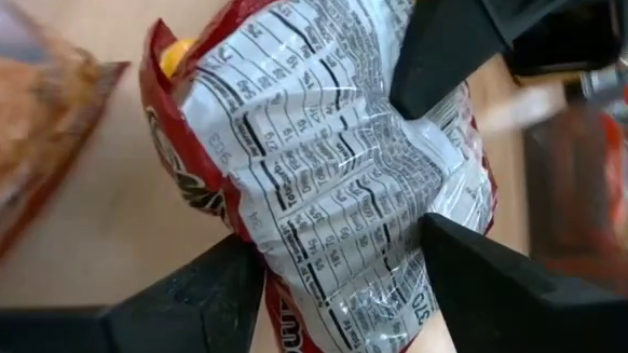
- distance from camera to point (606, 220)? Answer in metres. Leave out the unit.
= 0.273
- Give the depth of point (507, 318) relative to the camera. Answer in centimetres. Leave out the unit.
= 6.5
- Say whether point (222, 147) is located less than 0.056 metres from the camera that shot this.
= no
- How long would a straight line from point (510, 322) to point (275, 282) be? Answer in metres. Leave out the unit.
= 0.051
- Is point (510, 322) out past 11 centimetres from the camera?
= no
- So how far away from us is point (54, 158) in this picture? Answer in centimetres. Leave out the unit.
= 9.1
